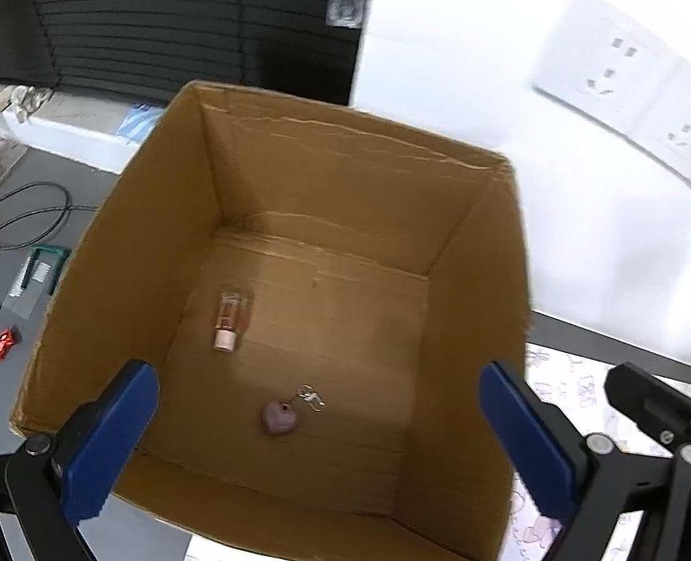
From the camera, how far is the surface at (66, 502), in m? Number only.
0.054
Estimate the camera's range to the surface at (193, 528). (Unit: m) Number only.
0.135
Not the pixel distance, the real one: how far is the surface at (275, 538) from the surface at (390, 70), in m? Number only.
0.290
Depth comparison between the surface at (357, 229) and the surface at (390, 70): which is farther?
surface at (357, 229)
